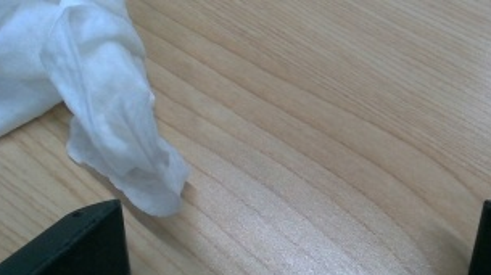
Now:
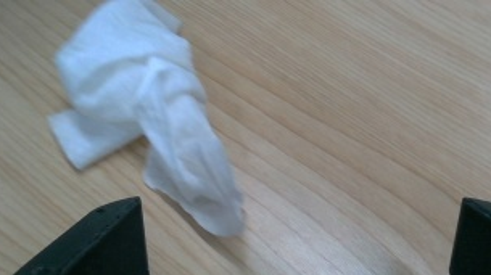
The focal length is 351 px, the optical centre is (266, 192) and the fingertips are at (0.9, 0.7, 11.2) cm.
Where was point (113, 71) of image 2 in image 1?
[14, 10]
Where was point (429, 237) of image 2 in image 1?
[416, 211]
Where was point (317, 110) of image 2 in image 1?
[282, 68]
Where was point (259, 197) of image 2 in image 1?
[212, 169]
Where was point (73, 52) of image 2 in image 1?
out of view
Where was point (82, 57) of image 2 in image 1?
out of view
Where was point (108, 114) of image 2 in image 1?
[11, 67]
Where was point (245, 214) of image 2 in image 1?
[192, 190]
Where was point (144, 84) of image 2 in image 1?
[52, 24]
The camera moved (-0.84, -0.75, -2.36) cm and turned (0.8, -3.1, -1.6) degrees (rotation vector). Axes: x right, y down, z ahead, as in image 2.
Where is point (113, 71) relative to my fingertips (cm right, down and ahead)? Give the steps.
Match in image 1: (14, 10)
Lens distortion: small
With the camera's turn undone = (14, 10) rotated by (-0.8, 3.1, 1.6) degrees = (48, 16)
Disparity in x = 48 - 113 = -65 px
Pixels from centre = 48 - 266 = -218 px
Depth = (focal length * move right - pixels from centre * move ahead) / disparity = (351 * (-0.84) - (-218) * (-2.36)) / (-65) = (-294.84 - 514.48) / (-65) = -809.32 / (-65) = 12.5 cm
Right of the camera = (x - centre x) * depth / focal length = (113 - 266) * 12.5 / 351 = -5.4 cm
Down from the camera = (y - centre y) * depth / focal length = (71 - 192) * 12.5 / 351 = -4.3 cm
Offset = (right, down, depth) - fingertips = (-5.4, -4.3, 12.5) - (0.9, 0.7, 11.2) = (-6.3, -5.0, 1.3) cm
Between the fingers? no
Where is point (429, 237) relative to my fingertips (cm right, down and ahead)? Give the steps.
Match in image 1: (416, 211)
Lens distortion: small
With the camera's turn undone = (416, 211) rotated by (-0.8, 3.1, 1.6) degrees = (438, 221)
Disparity in y = 221 - 237 = -16 px
Pixels from centre = 221 - 192 = 29 px
Depth = (focal length * move down - pixels from centre * move ahead) / disparity = (351 * (-0.75) - 29 * (-2.36)) / (-16) = (-263.25 - (-68.44)) / (-16) = -194.81 / (-16) = 12.2 cm
Right of the camera = (x - centre x) * depth / focal length = (429 - 266) * 12.2 / 351 = 5.7 cm
Down from the camera = (y - centre y) * depth / focal length = (237 - 192) * 12.2 / 351 = 1.6 cm
Offset = (right, down, depth) - fingertips = (5.7, 1.6, 12.2) - (0.9, 0.7, 11.2) = (4.8, 0.9, 1.0) cm
Between the fingers? maybe
